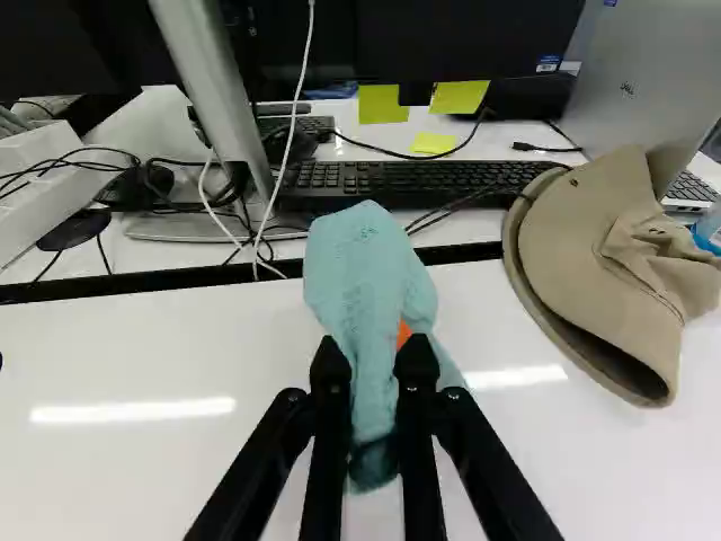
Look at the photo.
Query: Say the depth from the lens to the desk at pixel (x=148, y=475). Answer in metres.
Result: 0.177
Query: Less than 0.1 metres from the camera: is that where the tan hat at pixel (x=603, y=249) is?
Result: no
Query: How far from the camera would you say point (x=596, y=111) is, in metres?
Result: 0.451
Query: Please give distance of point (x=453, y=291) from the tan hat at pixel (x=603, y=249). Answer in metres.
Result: 0.169
